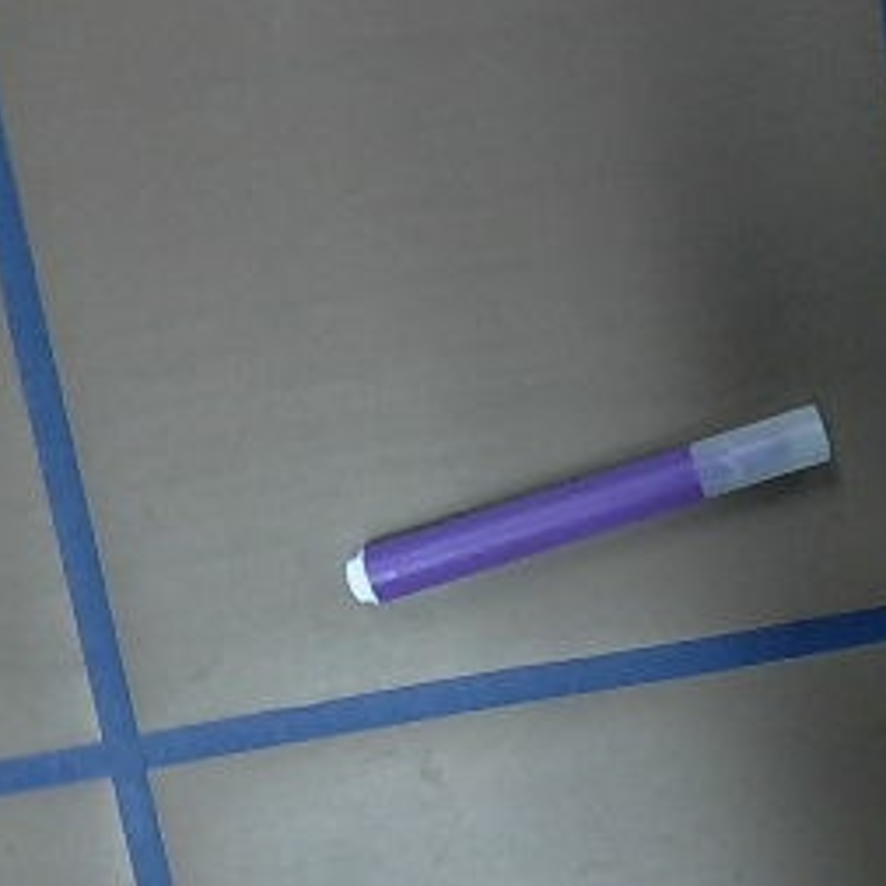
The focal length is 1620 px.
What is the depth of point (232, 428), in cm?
43.4
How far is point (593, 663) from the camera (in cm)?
44.7
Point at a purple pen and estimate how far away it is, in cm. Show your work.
Location: (663, 485)
Opposite edges: (347, 581), (826, 432)
Apparent span = sqrt((826 - 347)^2 + (581 - 432)^2) = 502 px
True span: about 13.3 cm
Distance = focal length * true span / apparent span = 1620 * 13.3 / 502 = 42.9 cm
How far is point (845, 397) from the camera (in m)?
0.436
